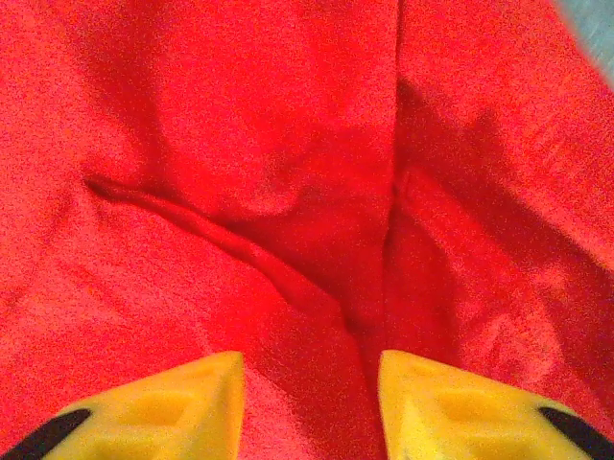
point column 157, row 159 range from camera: 97 mm
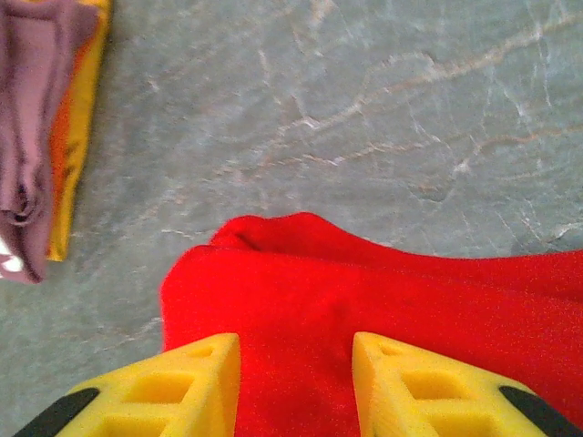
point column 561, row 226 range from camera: 114 mm
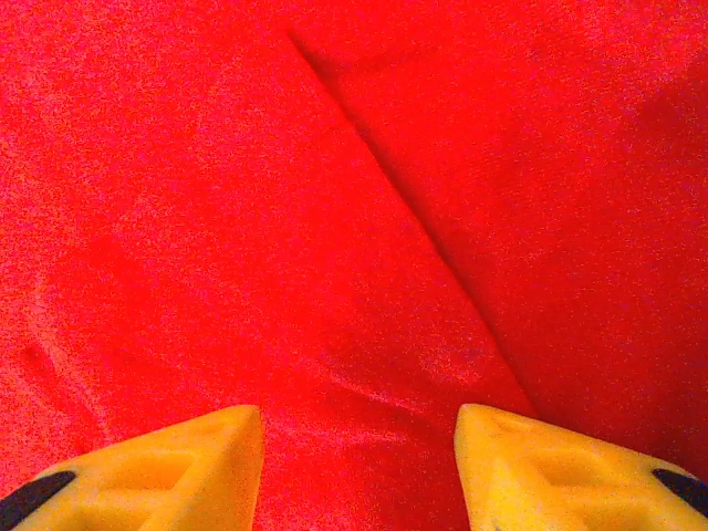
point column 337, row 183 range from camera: 94 mm
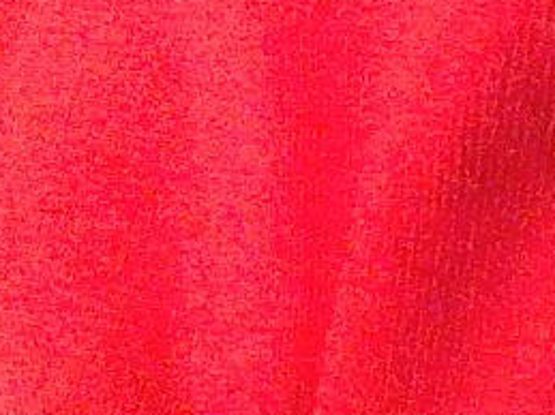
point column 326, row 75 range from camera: 95 mm
